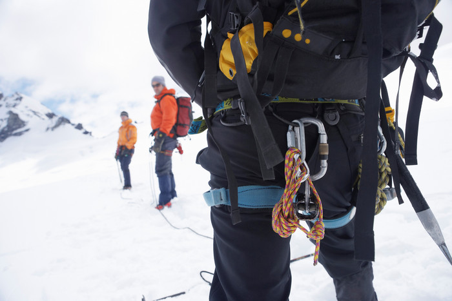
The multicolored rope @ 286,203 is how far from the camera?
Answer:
52.2 cm.
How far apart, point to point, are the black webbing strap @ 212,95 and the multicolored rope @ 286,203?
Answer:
26.4 cm.
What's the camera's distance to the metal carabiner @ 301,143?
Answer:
54.0 cm.
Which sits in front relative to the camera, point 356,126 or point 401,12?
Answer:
Point 401,12.
